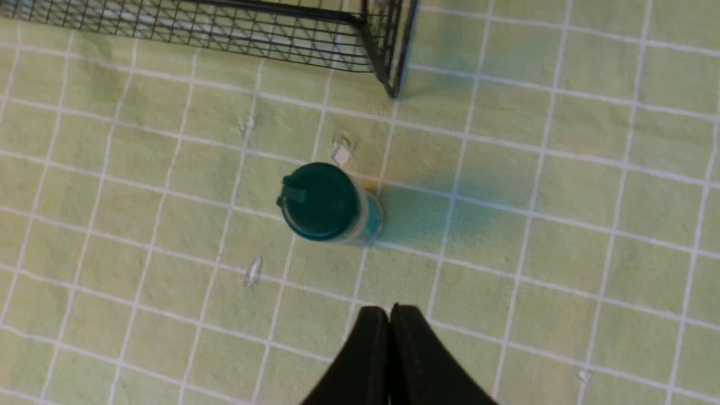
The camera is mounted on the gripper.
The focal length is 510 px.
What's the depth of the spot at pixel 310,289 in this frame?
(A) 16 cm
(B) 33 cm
(B) 33 cm
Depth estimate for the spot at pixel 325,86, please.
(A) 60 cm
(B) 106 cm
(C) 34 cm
(C) 34 cm
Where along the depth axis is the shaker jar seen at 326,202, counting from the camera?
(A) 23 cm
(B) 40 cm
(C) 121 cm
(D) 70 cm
(A) 23 cm
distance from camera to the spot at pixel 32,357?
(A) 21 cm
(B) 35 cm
(B) 35 cm
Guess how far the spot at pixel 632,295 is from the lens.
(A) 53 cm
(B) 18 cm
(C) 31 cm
(C) 31 cm
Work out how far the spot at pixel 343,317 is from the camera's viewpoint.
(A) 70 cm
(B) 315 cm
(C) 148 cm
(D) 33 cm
(D) 33 cm
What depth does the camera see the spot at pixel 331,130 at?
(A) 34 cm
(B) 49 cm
(A) 34 cm
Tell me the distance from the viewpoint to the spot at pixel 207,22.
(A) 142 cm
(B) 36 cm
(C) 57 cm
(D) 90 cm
(B) 36 cm
